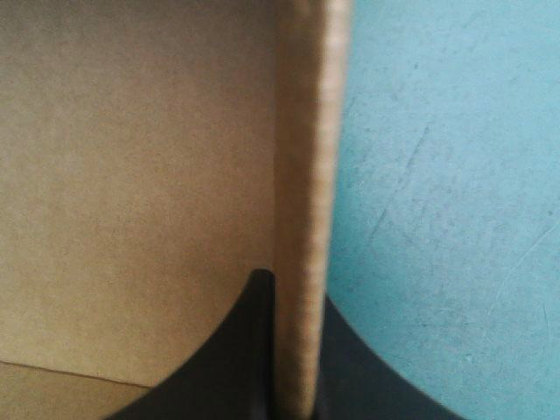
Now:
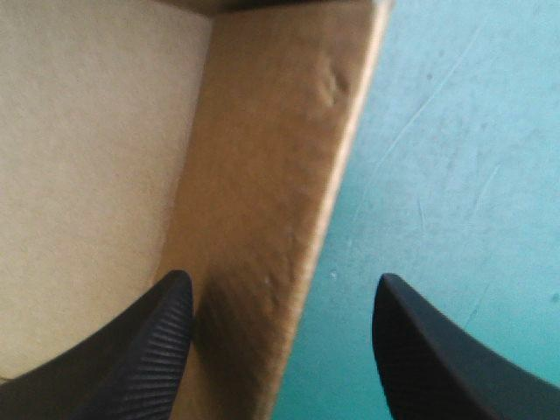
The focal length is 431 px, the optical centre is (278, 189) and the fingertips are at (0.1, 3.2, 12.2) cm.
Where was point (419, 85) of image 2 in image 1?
[542, 218]
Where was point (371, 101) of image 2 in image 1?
[503, 225]
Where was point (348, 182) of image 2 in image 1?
[483, 282]
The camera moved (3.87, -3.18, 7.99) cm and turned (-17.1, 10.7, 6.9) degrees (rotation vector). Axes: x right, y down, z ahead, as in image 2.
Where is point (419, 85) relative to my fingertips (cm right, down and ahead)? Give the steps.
Same point in image 1: (542, 218)
Lens distortion: small, but the shift is too small to rely on once the turn is undone
Estimated depth ≈ 17.5 cm
Right of the camera = (x - centre x) · depth / focal length = (419 - 278) · 17.5 / 431 = 5.7 cm
Down from the camera = (y - centre y) · depth / focal length = (85 - 189) · 17.5 / 431 = -4.2 cm
Offset = (right, down, depth) - fingertips = (5.7, -4.2, 17.5) - (0.1, 3.2, 12.2) = (5.6, -7.4, 5.3) cm
If I closed now, would that point be between the fingertips? no
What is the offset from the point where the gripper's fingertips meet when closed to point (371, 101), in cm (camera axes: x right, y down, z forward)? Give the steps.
Same point in image 1: (503, 225)
Lens distortion: small
Corrected for the turn = (503, 225) rotated by (17.1, -10.7, -6.9) degrees = (408, 75)
Shift in x = 408 - 371 = 37 px
Pixels from centre = 408 - 278 = 130 px
Depth = (focal length · move right - pixels from centre · move ahead) / shift = (431 · 3.87 - 130 · 7.99) / 37 = (1667.97 - 1038.7) / 37 = 629.27 / 37 = 17.0 cm
Right of the camera = (x - centre x) · depth / focal length = (371 - 278) · 17.0 / 431 = 3.7 cm
Down from the camera = (y - centre y) · depth / focal length = (101 - 189) · 17.0 / 431 = -3.5 cm
Offset = (right, down, depth) - fingertips = (3.7, -3.5, 17.0) - (0.1, 3.2, 12.2) = (3.6, -6.7, 4.8) cm
If I closed now, would that point be between the fingertips? no
